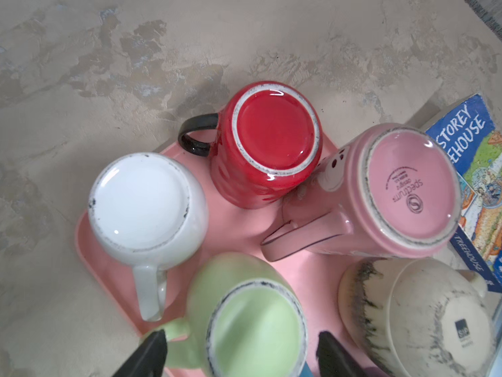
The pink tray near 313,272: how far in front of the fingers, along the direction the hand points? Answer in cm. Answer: About 11.7 centimeters, forward only.
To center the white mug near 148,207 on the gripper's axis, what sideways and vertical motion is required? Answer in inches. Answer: Go 1.9 inches left and 1.0 inches up.
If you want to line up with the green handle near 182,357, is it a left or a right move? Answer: left
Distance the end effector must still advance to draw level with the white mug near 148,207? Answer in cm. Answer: 4.7 centimeters forward.
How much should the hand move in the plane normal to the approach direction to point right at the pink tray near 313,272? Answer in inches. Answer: It's 3.1 inches right and 3.6 inches down in the gripper's frame.
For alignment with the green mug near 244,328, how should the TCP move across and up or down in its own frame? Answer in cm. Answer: The sideways and vertical offset from the gripper's axis to the green mug near 244,328 is 0.3 centimeters right and 2.7 centimeters down.
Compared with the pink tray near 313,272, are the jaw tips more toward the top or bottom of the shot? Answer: The jaw tips are closer to the bottom edge than the pink tray near 313,272.
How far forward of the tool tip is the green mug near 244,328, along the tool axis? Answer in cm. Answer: 1.6 centimeters more.
